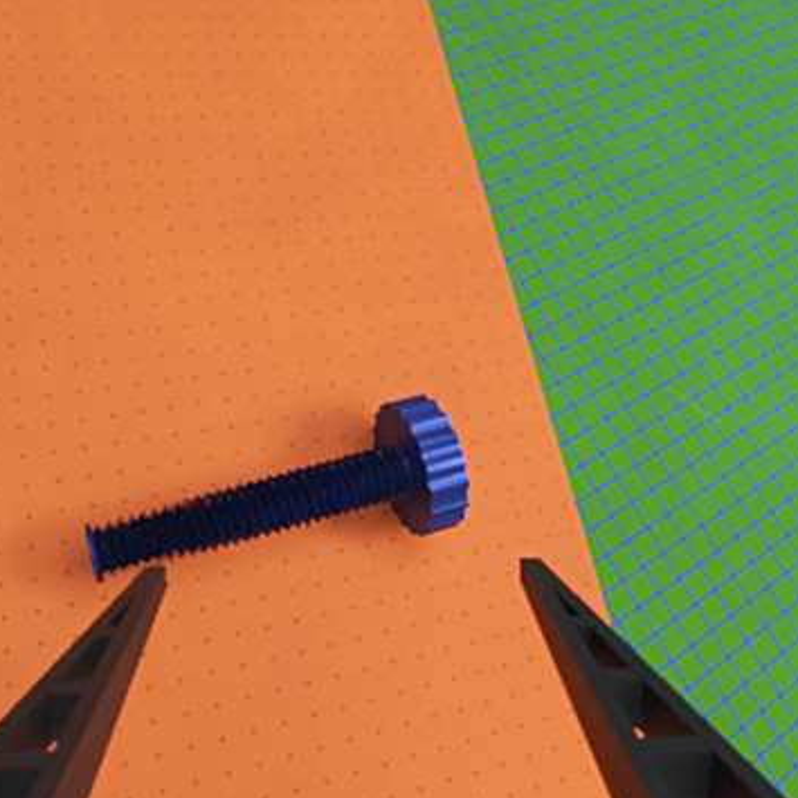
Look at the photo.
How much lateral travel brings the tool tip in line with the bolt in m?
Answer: Roughly 0.015 metres left.
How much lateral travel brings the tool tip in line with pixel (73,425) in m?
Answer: Roughly 0.093 metres left.
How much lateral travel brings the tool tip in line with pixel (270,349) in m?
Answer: Roughly 0.026 metres left.
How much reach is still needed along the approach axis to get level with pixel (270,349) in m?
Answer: 0.145 metres more.
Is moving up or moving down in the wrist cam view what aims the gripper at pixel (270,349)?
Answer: Up, in the camera frame.
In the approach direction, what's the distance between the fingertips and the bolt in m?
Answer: The bolt is 0.084 metres ahead.
